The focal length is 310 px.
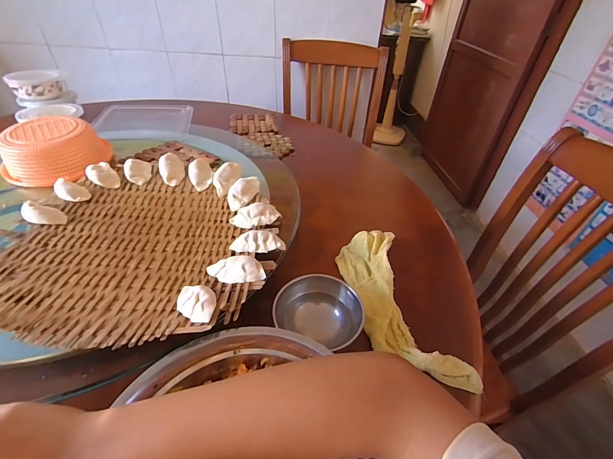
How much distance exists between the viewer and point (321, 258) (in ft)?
1.723

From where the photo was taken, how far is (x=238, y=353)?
341mm

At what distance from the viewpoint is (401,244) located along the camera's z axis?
540mm

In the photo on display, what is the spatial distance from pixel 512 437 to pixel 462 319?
974 millimetres

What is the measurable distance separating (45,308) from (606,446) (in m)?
1.624

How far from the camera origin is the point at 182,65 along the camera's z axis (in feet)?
4.100

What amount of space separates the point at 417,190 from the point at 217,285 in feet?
1.529

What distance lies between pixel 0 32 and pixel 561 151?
180.9cm

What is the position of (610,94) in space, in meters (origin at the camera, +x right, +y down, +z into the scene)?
(1.180, -0.521, 1.145)

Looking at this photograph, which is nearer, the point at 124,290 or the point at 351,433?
the point at 351,433

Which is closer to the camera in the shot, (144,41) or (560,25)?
(144,41)

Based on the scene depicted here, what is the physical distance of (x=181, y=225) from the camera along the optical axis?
1.617 ft

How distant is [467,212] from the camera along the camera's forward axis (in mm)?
2054

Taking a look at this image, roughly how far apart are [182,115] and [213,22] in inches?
22.75

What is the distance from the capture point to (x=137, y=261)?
426 millimetres

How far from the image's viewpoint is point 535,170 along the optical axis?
0.684 meters

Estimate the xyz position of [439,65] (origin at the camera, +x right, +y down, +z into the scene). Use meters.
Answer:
(1.051, -1.290, 2.396)

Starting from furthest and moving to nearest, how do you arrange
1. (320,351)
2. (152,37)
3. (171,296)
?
(152,37) → (171,296) → (320,351)

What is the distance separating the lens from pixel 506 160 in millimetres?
1719

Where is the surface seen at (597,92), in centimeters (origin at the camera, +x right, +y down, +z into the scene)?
(117.7, -55.5, 119.8)

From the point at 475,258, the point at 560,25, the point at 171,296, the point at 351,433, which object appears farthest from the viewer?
the point at 560,25

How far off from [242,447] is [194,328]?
0.141 m

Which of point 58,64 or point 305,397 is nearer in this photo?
point 305,397
